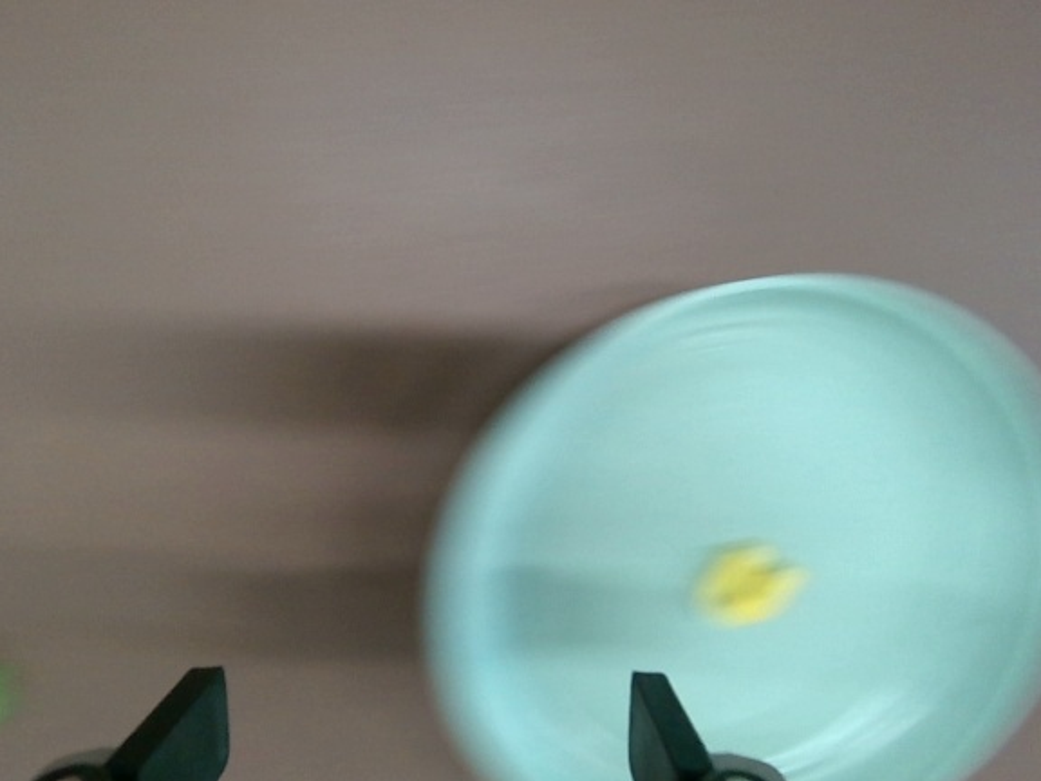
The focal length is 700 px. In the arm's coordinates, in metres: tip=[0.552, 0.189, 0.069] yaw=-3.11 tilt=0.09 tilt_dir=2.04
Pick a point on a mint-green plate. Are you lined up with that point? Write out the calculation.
Mint-green plate: at (844, 425)
Going straight down, the gripper lands at: (439, 571)
Offset right in the picture ≈ 0.134 m
Offset up in the picture ≈ 0.049 m
Picture right, in the arm's axes = (cos(yaw), sin(yaw)) = (cos(-3.11), sin(-3.11)) = (-1.000, -0.032)
Picture up, in the arm's axes = (-sin(yaw), cos(yaw)) = (0.032, -1.000)
Move = offset right * picture right + offset up * picture up = 0.134 * (-1.000, -0.032) + 0.049 * (0.032, -1.000) = (-0.132, -0.053) m
Goal = tip + move = (0.552, 0.189) + (-0.132, -0.053) = (0.420, 0.136) m
Length of the move = sqrt((-0.132)^2 + (-0.053)^2) = 0.142 m
Lined up (within 0.02 m)? 0.142 >= 0.02, so no
